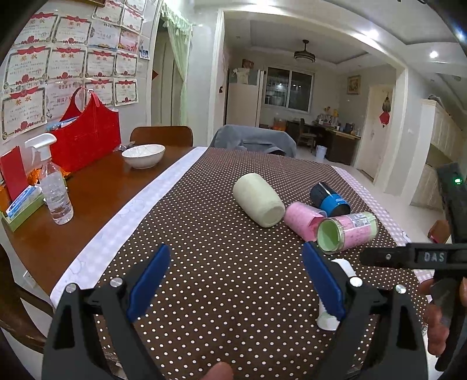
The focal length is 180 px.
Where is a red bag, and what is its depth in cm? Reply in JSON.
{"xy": [93, 135], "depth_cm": 59.5}
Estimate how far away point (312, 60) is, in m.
2.734
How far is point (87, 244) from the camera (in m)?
0.248
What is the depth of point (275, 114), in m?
4.601
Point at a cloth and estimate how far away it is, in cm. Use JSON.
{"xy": [240, 137], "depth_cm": 104.1}
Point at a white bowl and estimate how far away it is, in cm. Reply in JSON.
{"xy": [149, 157], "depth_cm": 55.0}
